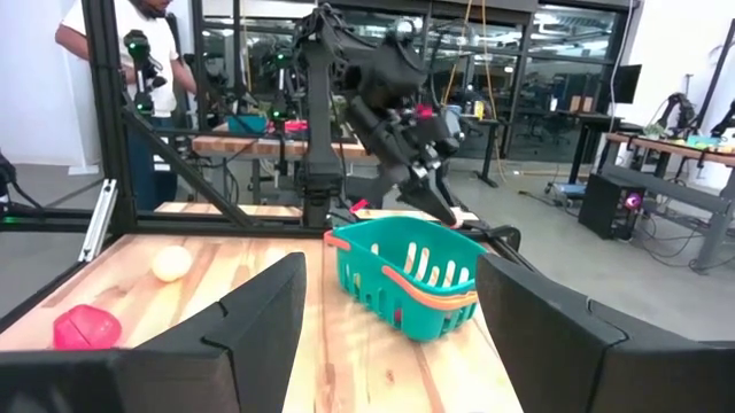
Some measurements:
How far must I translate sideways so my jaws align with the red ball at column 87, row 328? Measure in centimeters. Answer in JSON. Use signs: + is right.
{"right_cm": -30.1}
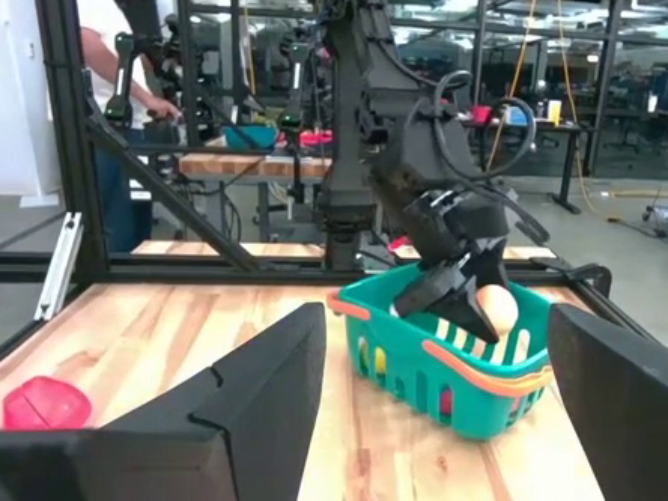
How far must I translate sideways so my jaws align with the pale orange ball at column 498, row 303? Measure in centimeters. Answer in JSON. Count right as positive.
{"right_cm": 8.0}
